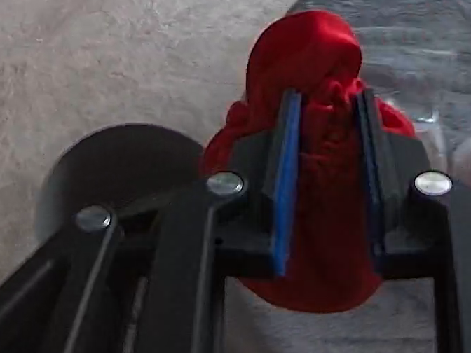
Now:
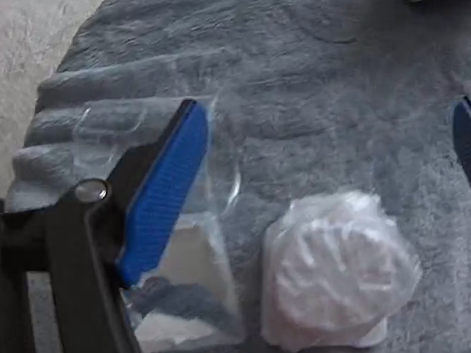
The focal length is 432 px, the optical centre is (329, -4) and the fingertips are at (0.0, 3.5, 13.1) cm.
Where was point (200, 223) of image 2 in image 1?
[430, 129]
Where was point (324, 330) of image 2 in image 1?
out of view
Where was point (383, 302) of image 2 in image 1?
out of view
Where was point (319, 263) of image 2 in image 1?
out of view
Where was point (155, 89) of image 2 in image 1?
[377, 48]
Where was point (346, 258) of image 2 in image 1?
out of view
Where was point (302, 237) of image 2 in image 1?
out of view
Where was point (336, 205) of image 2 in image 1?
out of view
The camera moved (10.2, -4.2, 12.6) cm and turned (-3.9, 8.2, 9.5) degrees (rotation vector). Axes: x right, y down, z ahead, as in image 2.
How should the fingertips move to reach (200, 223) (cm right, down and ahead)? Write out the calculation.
Same point in image 1: (430, 129)
Lens distortion: too large to triangulate
Depth by eye ≈ 17.4 cm
Right of the camera ≈ -6.0 cm
Down from the camera ≈ 10.5 cm
Offset = (right, down, depth) - fingertips = (-6.0, 10.5, 17.4) - (0.0, 3.5, 13.1) = (-6.0, 7.0, 4.3) cm
Between the fingers? no
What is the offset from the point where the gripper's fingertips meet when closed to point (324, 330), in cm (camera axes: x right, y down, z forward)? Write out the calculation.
Same point in image 1: out of view, so can't triangulate
Depth by eye ≈ 12.7 cm
Right of the camera ≈ -0.2 cm
Down from the camera ≈ 12.7 cm
Offset = (right, down, depth) - fingertips = (-0.2, 12.7, 12.7) - (0.0, 3.5, 13.1) = (-0.2, 9.2, -0.4) cm
Between the fingers? no
